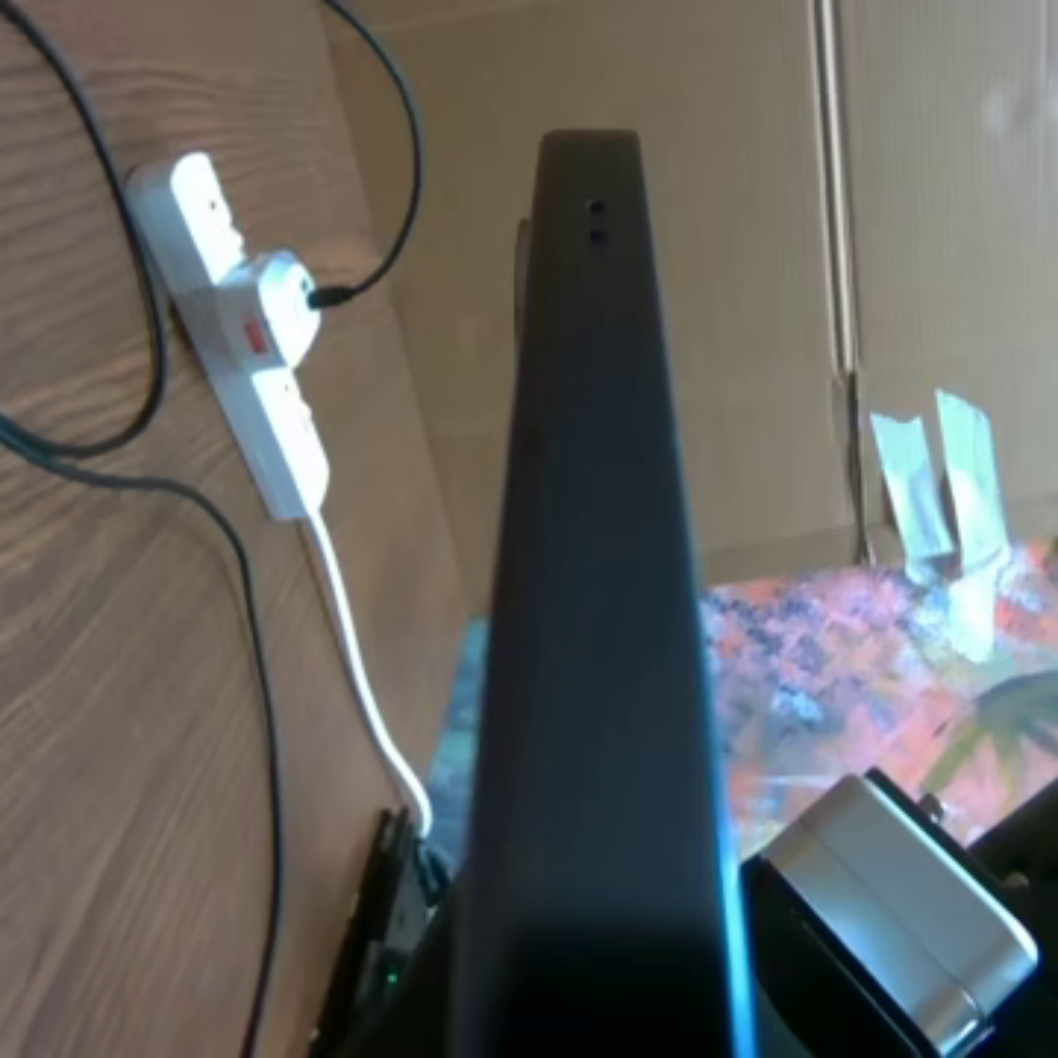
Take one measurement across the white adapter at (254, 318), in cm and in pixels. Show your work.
Physical size ~ 19.9 cm
Edges: (181, 159), (328, 476)
Apparent size = sqrt((328 - 181)**2 + (476 - 159)**2) = 349 px
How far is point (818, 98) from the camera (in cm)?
86.6
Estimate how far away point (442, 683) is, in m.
0.900
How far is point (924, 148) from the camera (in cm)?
88.5
